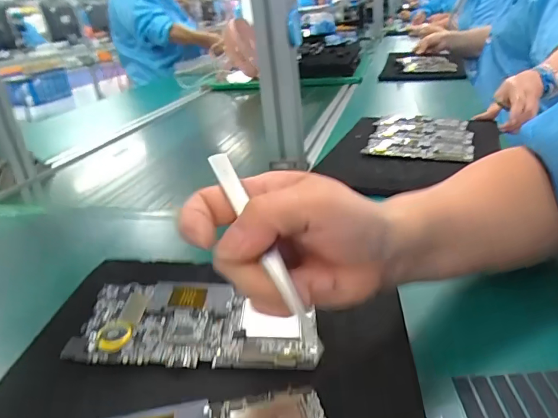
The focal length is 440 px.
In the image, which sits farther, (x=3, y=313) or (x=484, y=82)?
(x=484, y=82)

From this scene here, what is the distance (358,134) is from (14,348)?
0.651 m

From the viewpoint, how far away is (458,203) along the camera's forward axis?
0.286 meters

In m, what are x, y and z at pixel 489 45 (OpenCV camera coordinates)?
(0.539, -0.420, 1.084)

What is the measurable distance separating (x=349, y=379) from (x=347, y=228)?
109 millimetres

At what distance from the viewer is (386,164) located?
1.944 feet

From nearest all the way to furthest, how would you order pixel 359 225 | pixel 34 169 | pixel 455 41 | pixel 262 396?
pixel 359 225, pixel 262 396, pixel 34 169, pixel 455 41

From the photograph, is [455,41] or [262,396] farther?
[455,41]

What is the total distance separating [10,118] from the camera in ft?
2.100

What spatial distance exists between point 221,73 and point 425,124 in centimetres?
76.6

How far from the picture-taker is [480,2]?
1.559 metres

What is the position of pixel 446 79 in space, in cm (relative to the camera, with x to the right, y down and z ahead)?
(44.8, -34.7, 113.9)

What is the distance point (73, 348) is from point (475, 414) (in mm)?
246

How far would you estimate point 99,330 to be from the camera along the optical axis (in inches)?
11.56

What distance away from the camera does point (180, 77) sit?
4.496 feet

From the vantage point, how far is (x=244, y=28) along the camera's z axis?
112.8cm

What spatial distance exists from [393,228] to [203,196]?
105 millimetres

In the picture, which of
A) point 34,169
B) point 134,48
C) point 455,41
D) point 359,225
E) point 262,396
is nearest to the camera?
point 359,225

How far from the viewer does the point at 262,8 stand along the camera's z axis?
0.537m

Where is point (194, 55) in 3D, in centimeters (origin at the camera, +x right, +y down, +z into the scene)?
(-30.7, -56.1, 163.2)

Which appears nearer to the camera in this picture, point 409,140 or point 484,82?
point 409,140

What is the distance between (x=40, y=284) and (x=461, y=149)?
68.9 cm

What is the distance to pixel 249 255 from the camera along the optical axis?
0.215 m
